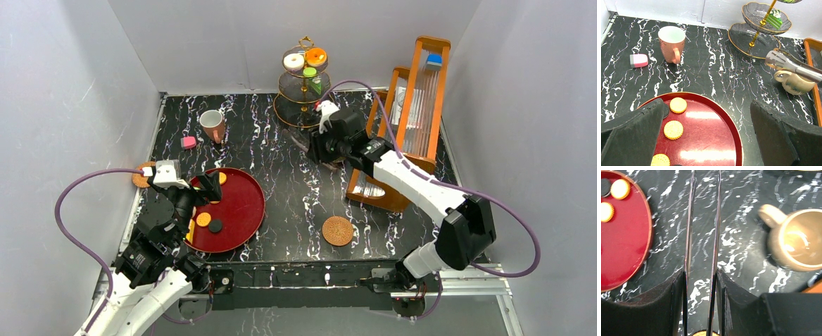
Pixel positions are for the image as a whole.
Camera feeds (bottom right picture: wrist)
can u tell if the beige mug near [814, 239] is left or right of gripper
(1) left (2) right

2

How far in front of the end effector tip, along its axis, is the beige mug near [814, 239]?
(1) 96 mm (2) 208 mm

1

